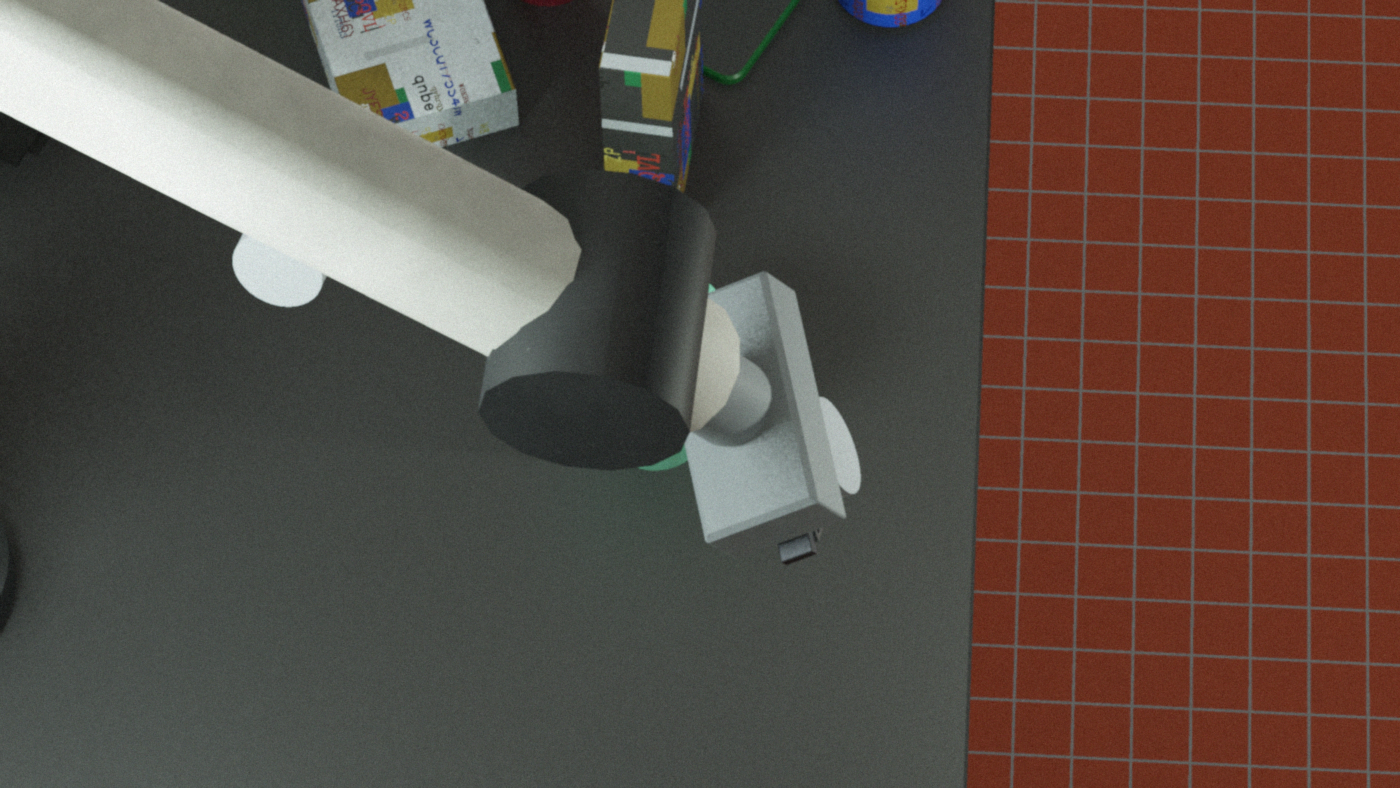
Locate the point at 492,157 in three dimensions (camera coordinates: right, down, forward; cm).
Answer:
(-11.5, -13.1, 263.8)

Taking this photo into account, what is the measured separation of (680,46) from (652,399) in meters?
0.517

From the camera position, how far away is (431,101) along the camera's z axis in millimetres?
2609

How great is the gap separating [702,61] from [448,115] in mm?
144

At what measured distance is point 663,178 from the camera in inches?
100.76

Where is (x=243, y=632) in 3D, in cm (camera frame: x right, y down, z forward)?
(-24.1, 12.6, 250.6)

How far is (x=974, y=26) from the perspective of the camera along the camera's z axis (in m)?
2.673

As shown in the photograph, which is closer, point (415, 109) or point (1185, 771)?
point (415, 109)

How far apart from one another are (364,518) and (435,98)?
243 millimetres

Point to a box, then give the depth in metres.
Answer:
(651,87), 2.477 metres

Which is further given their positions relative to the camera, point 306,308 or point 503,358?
point 306,308

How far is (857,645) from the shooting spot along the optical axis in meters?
2.498

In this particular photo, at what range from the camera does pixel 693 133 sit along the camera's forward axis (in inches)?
103.64

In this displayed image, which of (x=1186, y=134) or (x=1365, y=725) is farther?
(x=1186, y=134)

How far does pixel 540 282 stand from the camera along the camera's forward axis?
2.015 m

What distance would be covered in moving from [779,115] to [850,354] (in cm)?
15.6

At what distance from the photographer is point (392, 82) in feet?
8.578

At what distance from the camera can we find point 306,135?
6.485ft
